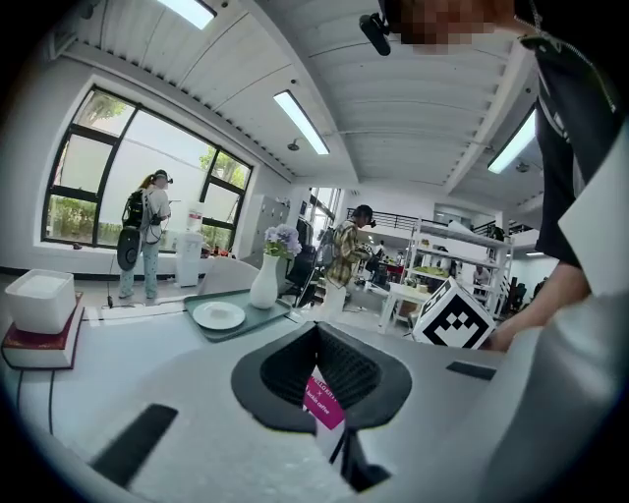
Do you think the spot at column 235, row 165 or the spot at column 204, row 184 is closer to the camera?
A: the spot at column 235, row 165
B: the spot at column 204, row 184
Answer: B
is the spot at column 248, row 208 further away than 7 m from cam
A: Yes
B: No
Answer: B
Is the distance from the camera to the spot at column 278, row 283 greater than the distance to the spot at column 345, row 126?
A: Yes
B: No
Answer: A
